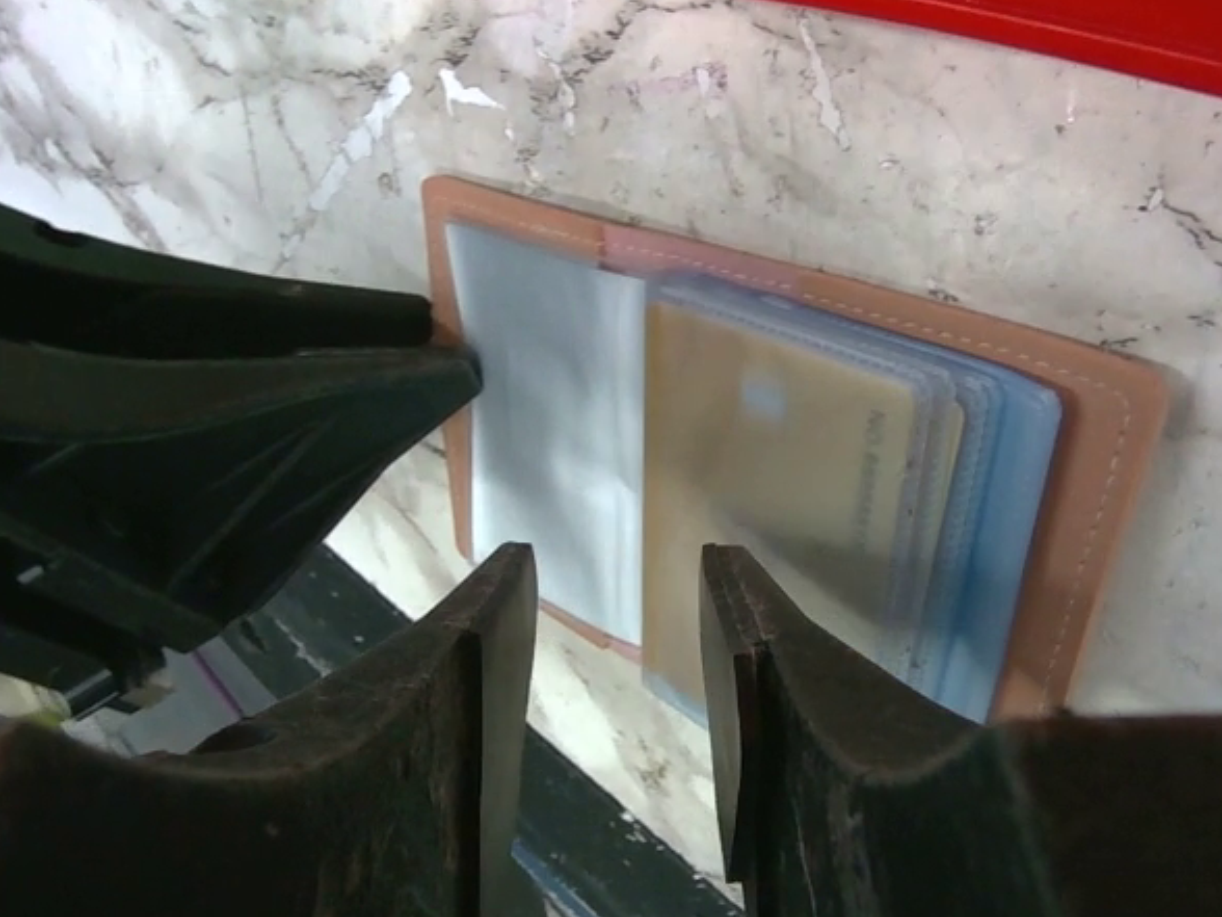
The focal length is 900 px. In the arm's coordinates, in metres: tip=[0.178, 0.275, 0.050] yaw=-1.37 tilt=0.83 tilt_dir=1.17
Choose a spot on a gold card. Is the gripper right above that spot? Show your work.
Gold card: at (780, 427)
Going straight down, the gripper lands at: (730, 496)
Offset right in the picture ≈ 0.011 m
Offset up in the picture ≈ 0.017 m
Picture right, in the arm's axes = (cos(yaw), sin(yaw)) = (cos(-1.37), sin(-1.37)) = (0.199, -0.980)
Picture up, in the arm's axes = (-sin(yaw), cos(yaw)) = (0.980, 0.199)
Move = offset right × picture right + offset up × picture up = 0.011 × (0.199, -0.980) + 0.017 × (0.980, 0.199) = (0.019, -0.007) m
New position = tip + move = (0.178, 0.275) + (0.019, -0.007) = (0.197, 0.268) m
Length of the move = √(0.019² + (-0.007)²) = 0.02025 m
Lined up (within 0.02 m)? 0.02025 ≥ 0.02, so no
